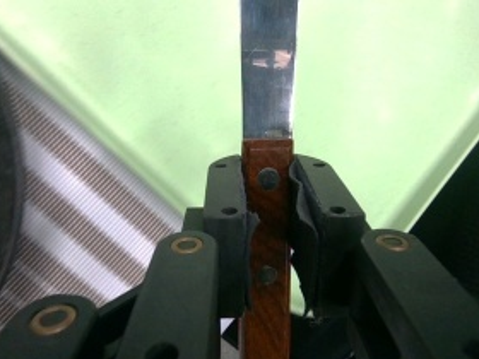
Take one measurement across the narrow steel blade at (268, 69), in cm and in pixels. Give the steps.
True span ≈ 1.3 cm
Opposite edges: (242, 69), (293, 69)
Span in pixels = 293 − 242 = 51 px
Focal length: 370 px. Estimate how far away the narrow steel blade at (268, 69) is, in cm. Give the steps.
Distance = focal length × true span / span in pixels = 370 × 1.3 / 51 = 9.4 cm
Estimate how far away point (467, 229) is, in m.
0.229
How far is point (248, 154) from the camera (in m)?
0.094
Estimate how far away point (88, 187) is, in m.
0.173
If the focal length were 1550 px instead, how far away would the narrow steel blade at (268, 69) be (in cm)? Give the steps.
Distance = focal length × true span / span in pixels = 1550 × 1.3 / 51 = 39.5 cm
